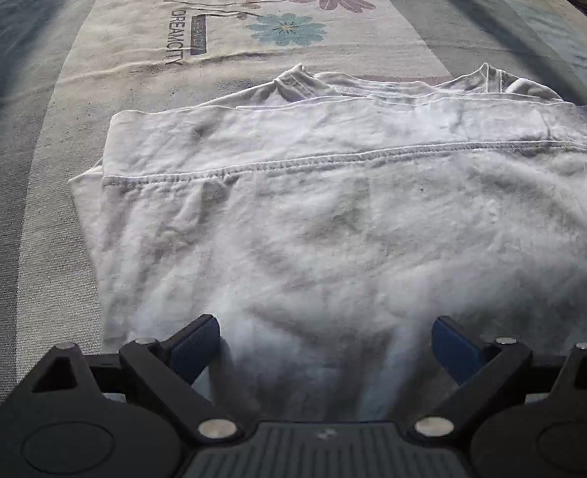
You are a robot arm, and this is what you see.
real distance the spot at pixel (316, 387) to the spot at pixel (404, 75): 248 millimeters
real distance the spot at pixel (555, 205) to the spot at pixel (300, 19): 272 millimeters
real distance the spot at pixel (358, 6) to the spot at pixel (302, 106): 188 millimeters
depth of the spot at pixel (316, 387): 151 millimeters
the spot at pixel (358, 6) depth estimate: 327 millimeters
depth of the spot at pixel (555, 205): 208 millimeters
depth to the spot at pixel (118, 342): 155 millimeters
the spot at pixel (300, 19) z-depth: 302 millimeters
